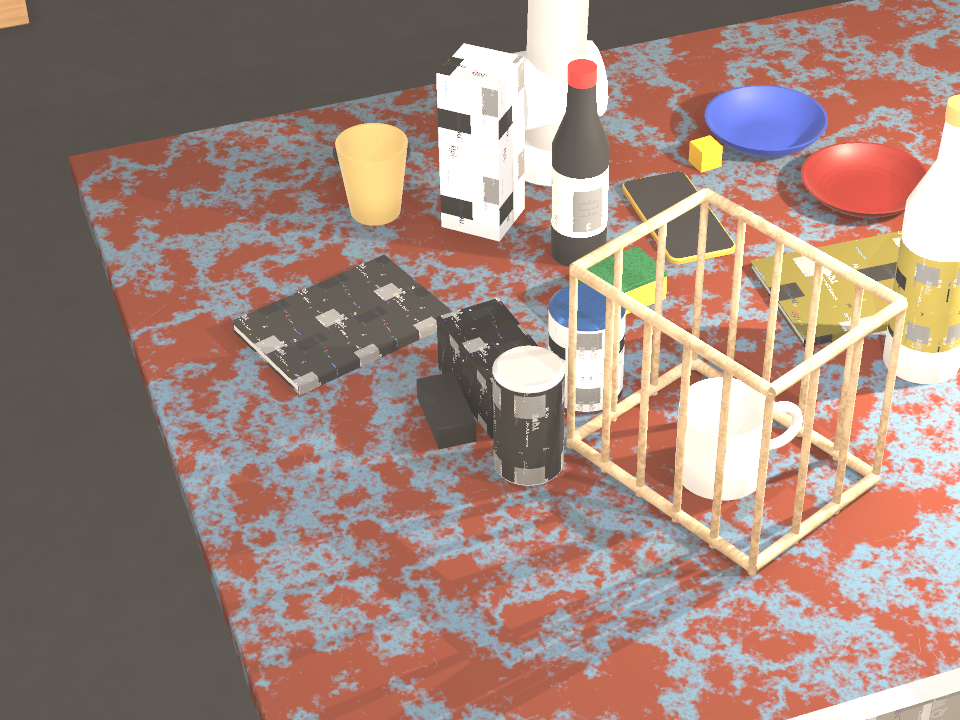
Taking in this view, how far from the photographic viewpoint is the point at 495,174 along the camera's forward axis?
6.721 feet

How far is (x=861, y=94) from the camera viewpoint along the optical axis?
232.7 centimetres

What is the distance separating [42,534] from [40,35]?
1459 millimetres

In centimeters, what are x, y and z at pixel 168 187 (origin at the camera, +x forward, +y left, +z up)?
(219.5, 35.6, 19.7)

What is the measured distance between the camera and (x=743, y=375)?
5.204 feet

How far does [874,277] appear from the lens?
79.79 inches

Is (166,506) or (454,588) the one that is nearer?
(454,588)

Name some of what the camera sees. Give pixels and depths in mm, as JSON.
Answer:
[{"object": "cup", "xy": [373, 171], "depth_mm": 2073}, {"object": "block", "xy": [446, 410], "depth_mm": 1849}]

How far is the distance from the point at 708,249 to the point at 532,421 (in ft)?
1.381

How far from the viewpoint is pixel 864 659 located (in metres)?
1.628

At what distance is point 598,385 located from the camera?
6.084 ft

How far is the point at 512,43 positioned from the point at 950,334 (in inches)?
82.20

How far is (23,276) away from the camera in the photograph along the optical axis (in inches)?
128.02

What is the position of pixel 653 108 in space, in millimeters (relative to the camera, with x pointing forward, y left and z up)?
(2310, -208, 302)

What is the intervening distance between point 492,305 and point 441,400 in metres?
0.115

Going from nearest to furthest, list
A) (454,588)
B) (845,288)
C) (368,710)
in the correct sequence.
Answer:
(368,710)
(454,588)
(845,288)

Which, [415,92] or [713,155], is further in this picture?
[415,92]

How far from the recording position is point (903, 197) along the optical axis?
2147 millimetres
